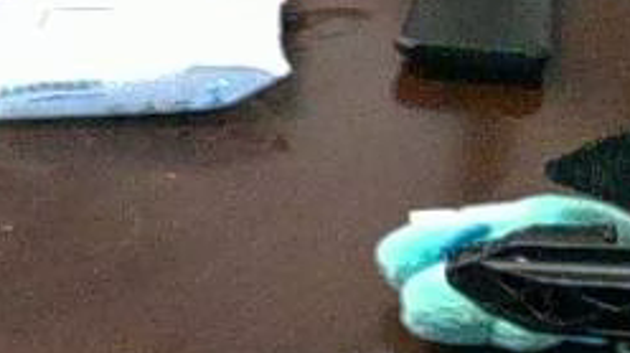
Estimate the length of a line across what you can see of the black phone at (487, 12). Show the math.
Real size ≈ 7.3 cm
Edges: (411, 4), (553, 20)
Size in pixels = √((553 - 411)² + (20 - 4)²) = 143 px
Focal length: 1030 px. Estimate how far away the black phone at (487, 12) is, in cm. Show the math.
Depth = focal length · real size / size in pixels = 1030 · 7.3 / 143 = 52.6 cm
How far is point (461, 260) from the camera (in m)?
0.300
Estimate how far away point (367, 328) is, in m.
0.364
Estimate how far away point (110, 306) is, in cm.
38.0
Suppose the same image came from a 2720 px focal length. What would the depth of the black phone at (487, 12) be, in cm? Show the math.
Depth = focal length · real size / size in pixels = 2720 · 7.3 / 143 = 138.9 cm
